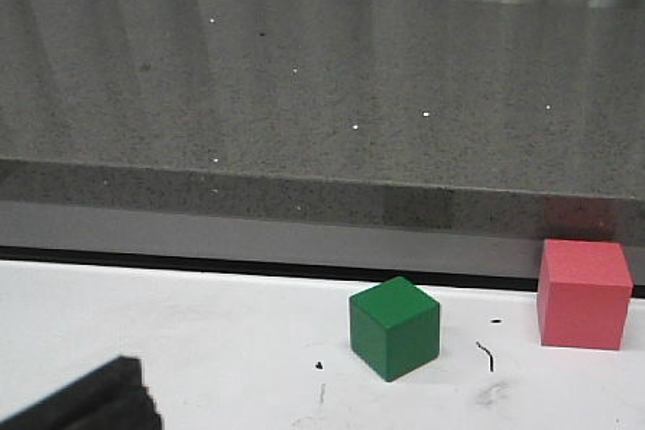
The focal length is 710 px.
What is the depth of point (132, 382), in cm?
8.8
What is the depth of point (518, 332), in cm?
55.3
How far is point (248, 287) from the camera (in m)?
0.591
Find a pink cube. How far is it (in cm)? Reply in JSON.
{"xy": [583, 287], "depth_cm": 50.8}
